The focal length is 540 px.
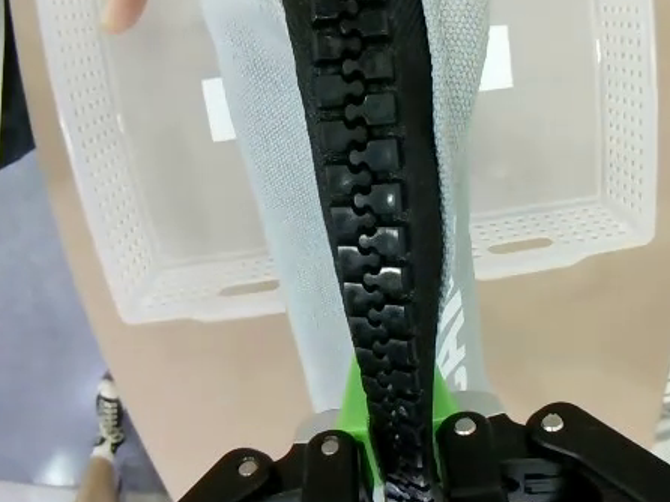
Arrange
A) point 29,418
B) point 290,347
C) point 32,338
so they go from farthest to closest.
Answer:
point 29,418
point 32,338
point 290,347

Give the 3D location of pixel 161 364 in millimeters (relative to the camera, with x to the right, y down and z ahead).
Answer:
(-174, 114, 522)

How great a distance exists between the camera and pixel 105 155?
40.3 cm

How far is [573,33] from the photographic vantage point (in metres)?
0.382

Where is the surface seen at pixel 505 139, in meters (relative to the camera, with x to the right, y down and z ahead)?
(0.137, -0.090, 0.420)

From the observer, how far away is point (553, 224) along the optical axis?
41.9 centimetres

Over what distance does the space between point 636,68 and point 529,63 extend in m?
0.087

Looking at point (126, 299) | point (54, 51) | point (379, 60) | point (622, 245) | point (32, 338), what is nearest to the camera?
point (379, 60)

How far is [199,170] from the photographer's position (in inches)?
17.25

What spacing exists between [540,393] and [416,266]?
50.0 cm

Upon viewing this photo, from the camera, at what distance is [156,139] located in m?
0.428

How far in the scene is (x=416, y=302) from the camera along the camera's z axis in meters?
0.097

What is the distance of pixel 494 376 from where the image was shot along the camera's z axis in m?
0.520

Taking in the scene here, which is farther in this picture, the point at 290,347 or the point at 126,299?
the point at 290,347

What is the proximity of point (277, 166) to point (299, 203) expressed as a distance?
0.012 m

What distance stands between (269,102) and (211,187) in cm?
32.0

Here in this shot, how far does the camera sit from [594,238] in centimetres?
39.0

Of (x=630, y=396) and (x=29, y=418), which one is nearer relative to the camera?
(x=630, y=396)

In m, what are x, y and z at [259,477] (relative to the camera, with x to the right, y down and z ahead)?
(-0.016, 0.045, 0.103)

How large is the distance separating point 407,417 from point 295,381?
0.430 meters

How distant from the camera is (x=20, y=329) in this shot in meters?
1.583

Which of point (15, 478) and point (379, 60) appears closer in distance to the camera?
point (379, 60)

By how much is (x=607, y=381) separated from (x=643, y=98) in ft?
1.053
